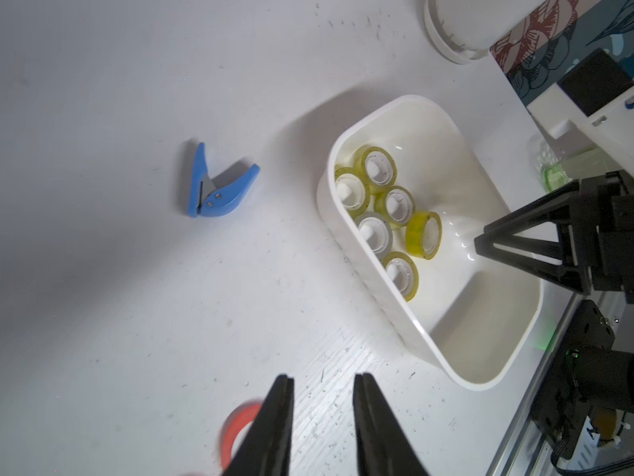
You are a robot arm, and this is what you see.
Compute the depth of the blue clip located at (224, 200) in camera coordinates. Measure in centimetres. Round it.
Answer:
22 centimetres.
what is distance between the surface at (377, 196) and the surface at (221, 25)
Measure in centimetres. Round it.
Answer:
23 centimetres.
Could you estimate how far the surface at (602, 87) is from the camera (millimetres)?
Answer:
158 millimetres.
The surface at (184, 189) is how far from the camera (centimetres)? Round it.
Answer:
24 centimetres.
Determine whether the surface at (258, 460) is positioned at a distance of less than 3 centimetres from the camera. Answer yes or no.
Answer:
No.
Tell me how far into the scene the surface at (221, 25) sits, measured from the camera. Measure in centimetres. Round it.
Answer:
27 centimetres.
